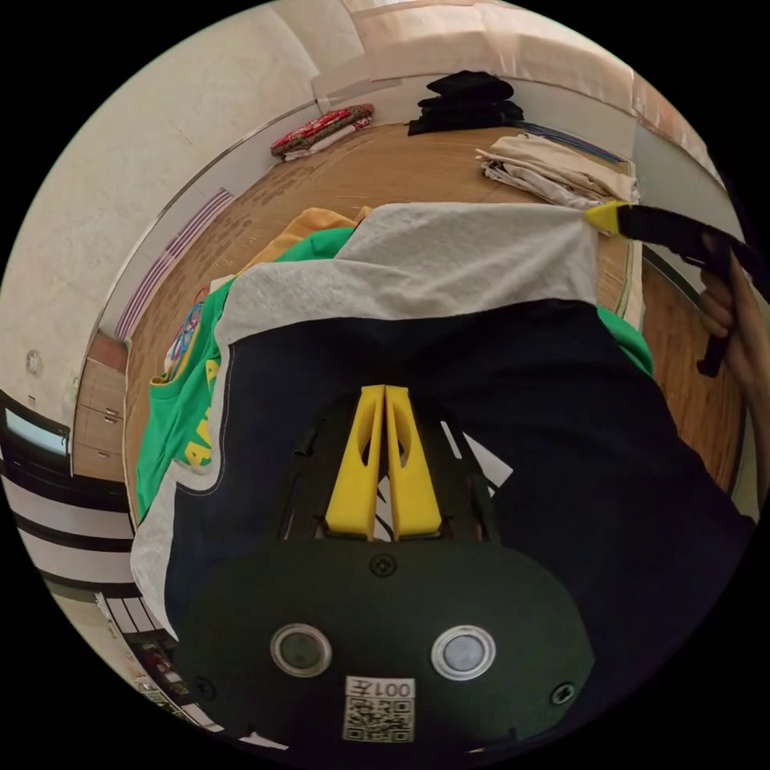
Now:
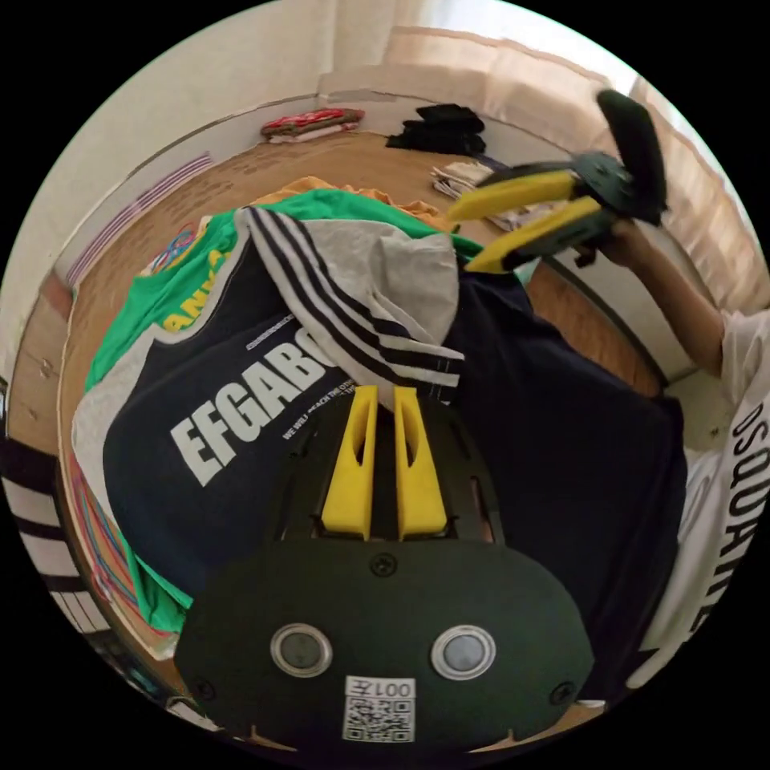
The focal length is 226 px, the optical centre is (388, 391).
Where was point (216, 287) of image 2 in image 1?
[214, 434]
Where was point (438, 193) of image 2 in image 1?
[494, 184]
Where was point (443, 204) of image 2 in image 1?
[505, 197]
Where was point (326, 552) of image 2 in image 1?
on the gripper
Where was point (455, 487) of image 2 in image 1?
on the gripper
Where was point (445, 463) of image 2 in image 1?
on the gripper
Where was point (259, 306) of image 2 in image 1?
[262, 483]
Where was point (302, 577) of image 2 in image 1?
on the gripper
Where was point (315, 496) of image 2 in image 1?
on the gripper
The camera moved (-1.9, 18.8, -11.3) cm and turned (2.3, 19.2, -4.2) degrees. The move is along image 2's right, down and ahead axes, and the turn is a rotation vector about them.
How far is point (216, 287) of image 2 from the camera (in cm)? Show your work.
Match in image 1: (214, 434)
Lens distortion: too large to triangulate
Estimated depth: about 24.6 cm
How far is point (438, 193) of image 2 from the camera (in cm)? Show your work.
Match in image 1: (494, 184)
Lens distortion: too large to triangulate
Estimated depth: about 52.9 cm
